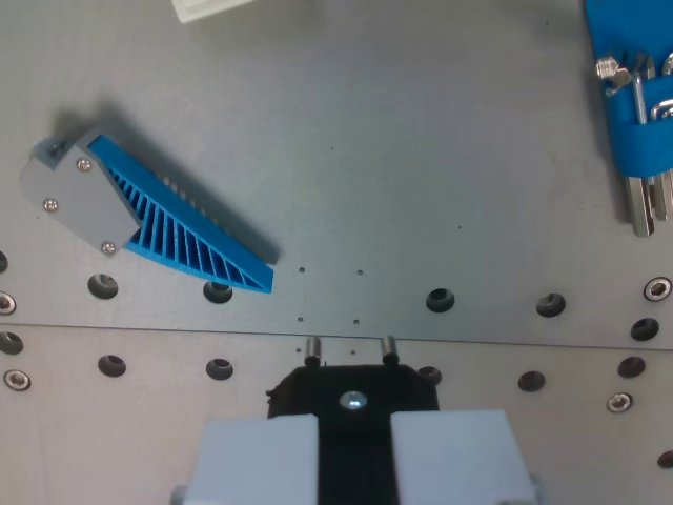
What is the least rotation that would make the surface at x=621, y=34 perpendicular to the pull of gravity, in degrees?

11

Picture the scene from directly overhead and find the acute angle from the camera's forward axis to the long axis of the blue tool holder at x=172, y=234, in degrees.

44

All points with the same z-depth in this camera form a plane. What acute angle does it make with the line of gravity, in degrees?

63

